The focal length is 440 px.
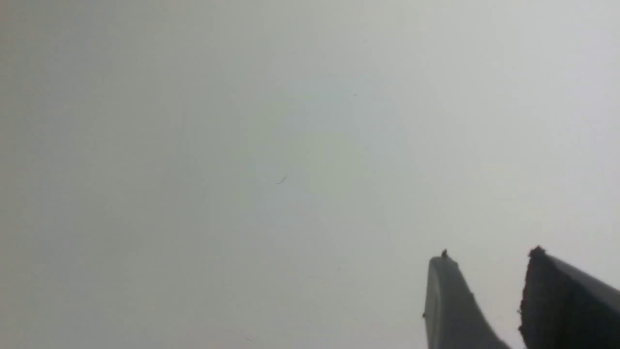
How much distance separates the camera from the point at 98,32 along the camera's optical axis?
372mm

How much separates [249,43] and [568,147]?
0.276m

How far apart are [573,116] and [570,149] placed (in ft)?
0.089

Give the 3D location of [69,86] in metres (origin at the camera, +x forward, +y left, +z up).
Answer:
(0.372, 0.210, 0.081)

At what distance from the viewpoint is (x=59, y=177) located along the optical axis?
371mm

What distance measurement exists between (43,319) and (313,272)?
229 mm

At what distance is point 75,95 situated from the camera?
1.221ft

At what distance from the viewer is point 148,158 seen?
36.9 cm

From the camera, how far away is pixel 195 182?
0.368 m

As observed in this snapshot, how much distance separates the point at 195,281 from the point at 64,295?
4.34 inches

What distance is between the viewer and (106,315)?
1.203 feet

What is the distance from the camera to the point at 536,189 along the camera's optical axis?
1.178 feet

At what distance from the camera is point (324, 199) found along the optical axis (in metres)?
0.364

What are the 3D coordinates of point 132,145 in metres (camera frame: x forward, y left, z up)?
(0.370, 0.156, 0.031)

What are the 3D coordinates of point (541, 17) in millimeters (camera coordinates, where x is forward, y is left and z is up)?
(363, -183, 136)

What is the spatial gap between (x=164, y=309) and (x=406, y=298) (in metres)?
0.199

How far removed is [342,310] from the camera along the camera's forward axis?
14.22 inches

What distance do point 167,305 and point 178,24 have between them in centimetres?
23.4
